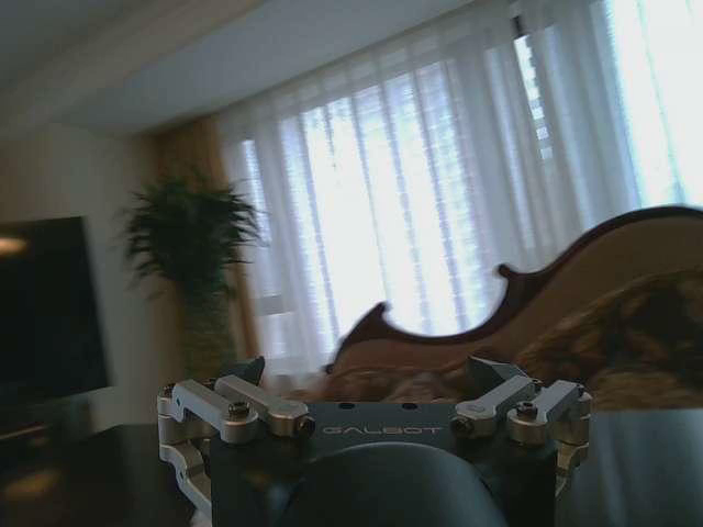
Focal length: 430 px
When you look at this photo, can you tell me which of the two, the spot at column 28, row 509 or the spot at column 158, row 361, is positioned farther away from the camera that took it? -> the spot at column 158, row 361
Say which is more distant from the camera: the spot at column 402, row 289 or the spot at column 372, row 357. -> the spot at column 402, row 289
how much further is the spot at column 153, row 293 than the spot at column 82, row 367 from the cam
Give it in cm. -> ~66 cm
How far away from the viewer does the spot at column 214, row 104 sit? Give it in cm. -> ~265 cm
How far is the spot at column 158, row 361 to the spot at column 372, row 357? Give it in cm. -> ~167 cm
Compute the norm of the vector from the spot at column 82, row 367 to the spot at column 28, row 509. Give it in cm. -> ~189 cm
